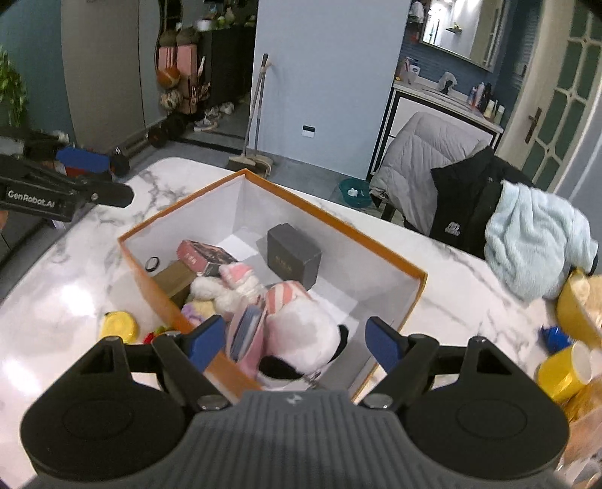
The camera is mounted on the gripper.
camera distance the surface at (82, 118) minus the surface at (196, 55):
-0.6 meters
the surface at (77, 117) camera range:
1.4 meters
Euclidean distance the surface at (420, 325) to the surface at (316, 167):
1.8 meters
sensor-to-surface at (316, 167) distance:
2.0 meters
